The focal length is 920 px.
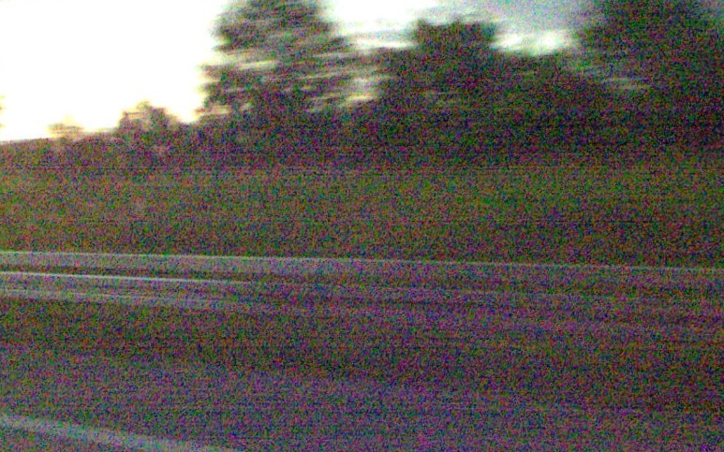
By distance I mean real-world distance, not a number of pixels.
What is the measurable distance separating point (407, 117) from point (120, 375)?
46155 millimetres

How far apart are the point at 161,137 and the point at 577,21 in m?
34.9

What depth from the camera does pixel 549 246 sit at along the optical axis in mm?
11448

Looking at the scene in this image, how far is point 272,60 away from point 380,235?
15.8m

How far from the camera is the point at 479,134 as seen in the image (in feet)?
151

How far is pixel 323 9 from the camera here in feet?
87.7

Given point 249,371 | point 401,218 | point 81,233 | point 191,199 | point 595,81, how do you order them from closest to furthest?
point 249,371
point 401,218
point 81,233
point 191,199
point 595,81

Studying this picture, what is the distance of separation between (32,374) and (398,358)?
3.33 metres

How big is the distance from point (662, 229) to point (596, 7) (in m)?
32.7

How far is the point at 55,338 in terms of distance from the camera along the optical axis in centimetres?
1016

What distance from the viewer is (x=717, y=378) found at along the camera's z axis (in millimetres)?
7333

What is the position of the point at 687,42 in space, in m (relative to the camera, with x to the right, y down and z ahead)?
(14.11, -7.75, 41.63)

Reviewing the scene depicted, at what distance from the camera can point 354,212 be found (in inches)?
567

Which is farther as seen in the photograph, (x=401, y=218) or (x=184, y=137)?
(x=184, y=137)

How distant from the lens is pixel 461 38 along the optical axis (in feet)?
162

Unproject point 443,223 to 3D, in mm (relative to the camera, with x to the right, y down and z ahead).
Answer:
(1116, -43, 13035)

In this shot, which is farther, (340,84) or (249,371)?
(340,84)

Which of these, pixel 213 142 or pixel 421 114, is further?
pixel 213 142

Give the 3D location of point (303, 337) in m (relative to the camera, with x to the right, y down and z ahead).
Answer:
(-0.57, 1.02, 8.80)

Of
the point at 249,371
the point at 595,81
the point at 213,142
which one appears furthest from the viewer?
the point at 213,142

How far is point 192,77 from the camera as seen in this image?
2730cm

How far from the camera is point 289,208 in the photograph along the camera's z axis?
15.4m

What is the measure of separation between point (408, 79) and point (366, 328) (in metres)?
42.3
